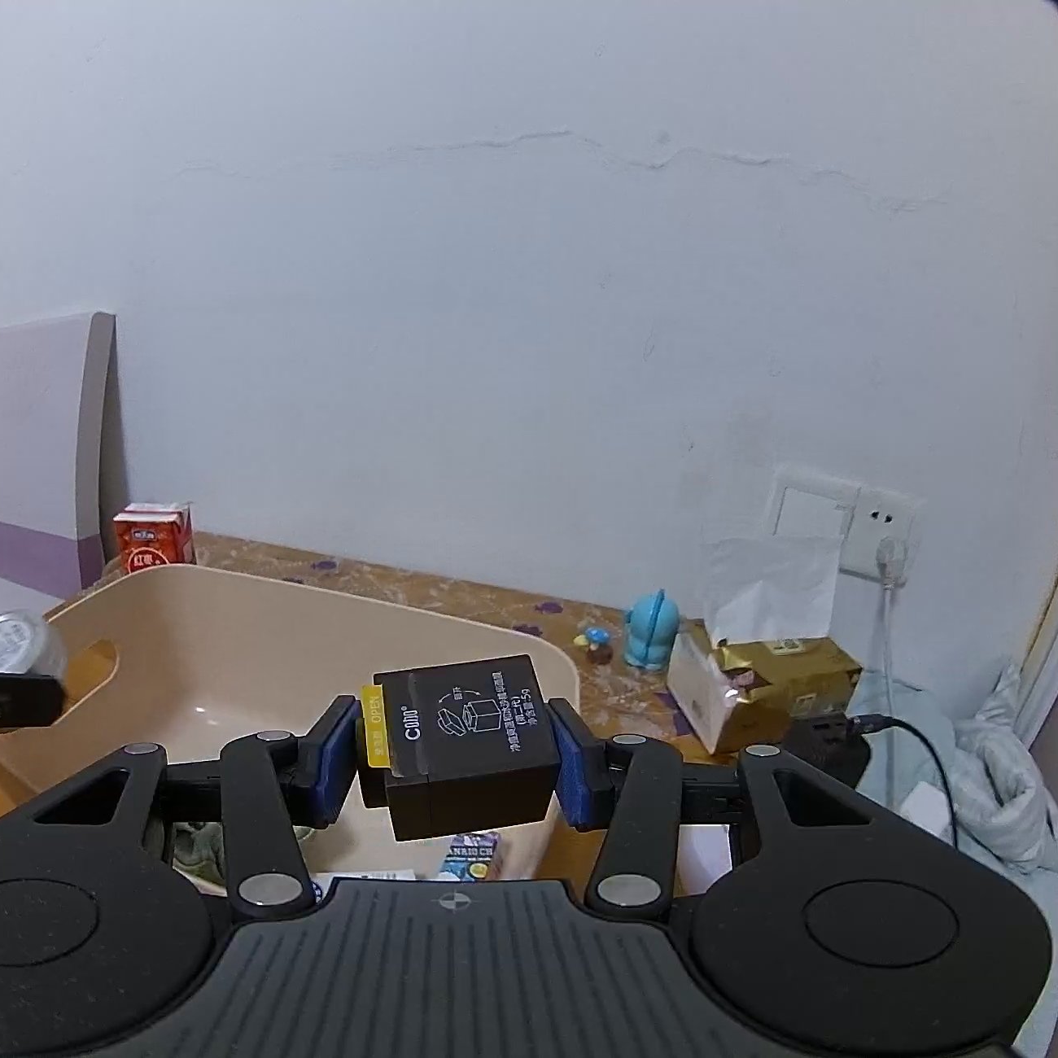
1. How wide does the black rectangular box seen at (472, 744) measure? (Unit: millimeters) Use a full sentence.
The true width of the black rectangular box seen at (472, 744) is 33 millimeters.
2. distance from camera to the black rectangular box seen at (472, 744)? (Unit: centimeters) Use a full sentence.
Relative to the camera, the black rectangular box seen at (472, 744) sits at a depth of 11.4 centimeters.
